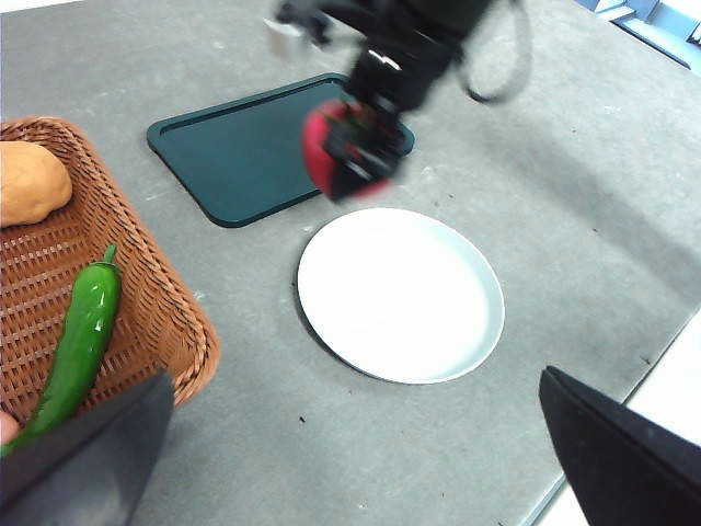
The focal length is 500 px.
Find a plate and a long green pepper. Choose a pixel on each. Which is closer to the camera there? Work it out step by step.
Plate: pixel (400, 297), depth ≈ 45.3 cm
Long green pepper: pixel (80, 341), depth ≈ 33.7 cm
Compare the depths: 33.7 < 45.3
Closer to the camera: long green pepper
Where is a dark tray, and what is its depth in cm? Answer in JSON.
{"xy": [246, 153], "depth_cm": 53.3}
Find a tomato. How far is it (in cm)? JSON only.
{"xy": [317, 149], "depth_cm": 41.4}
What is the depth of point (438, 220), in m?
0.53
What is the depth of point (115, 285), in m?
0.37
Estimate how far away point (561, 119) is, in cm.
70.0
